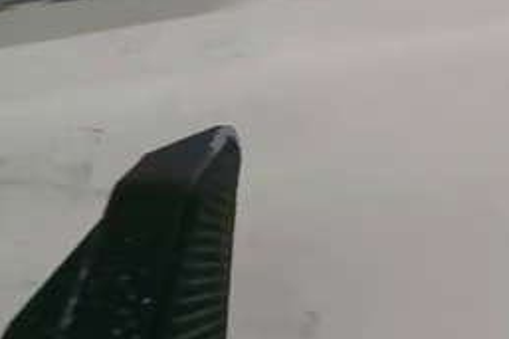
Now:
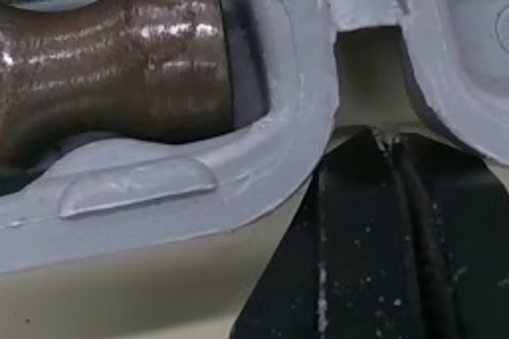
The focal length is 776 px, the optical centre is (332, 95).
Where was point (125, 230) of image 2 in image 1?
out of view
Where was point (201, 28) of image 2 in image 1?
out of view
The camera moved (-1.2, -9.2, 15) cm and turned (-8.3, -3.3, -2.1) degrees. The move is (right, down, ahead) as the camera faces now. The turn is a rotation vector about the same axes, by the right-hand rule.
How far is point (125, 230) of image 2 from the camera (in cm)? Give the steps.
In image 1: out of view, so can't triangulate
Depth ≈ 7.6 cm
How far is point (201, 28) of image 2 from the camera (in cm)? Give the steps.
In image 1: out of view, so can't triangulate
Depth ≈ 8.4 cm
